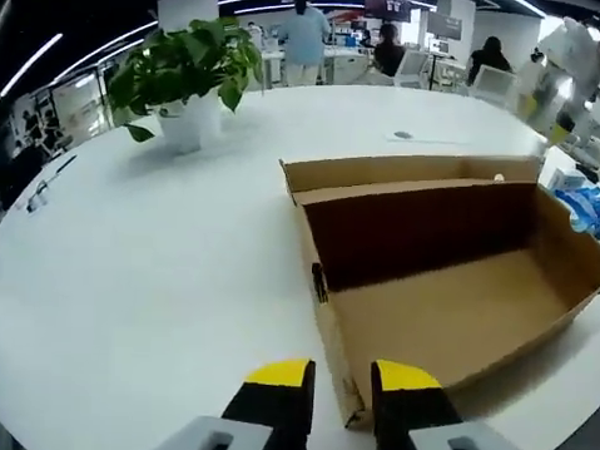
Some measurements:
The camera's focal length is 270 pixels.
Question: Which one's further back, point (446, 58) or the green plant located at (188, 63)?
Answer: Point (446, 58), I'd say.

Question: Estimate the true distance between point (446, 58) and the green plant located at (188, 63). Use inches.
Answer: Around 124.2 inches, point to point.

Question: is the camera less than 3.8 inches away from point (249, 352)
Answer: Nope.

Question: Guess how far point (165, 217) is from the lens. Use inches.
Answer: It's about 14.3 inches away.

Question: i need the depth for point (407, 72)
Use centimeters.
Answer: Around 220.0 centimeters.

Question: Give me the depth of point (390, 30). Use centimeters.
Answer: I'd estimate 205.9 centimeters.

